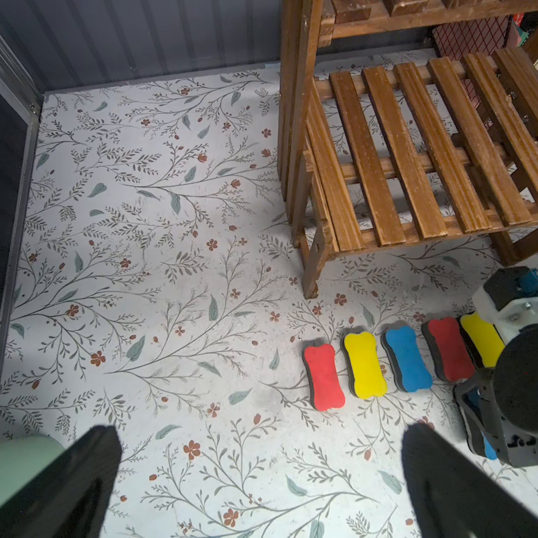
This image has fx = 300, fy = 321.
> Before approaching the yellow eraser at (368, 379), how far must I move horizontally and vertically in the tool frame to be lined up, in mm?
right: 133 mm and down: 182 mm
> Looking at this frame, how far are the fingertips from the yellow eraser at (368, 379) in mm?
around 302 mm
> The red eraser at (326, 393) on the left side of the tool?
no
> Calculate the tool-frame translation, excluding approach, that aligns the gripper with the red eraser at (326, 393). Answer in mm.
right: 83 mm and down: 193 mm
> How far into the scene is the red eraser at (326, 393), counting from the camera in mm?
around 352 mm
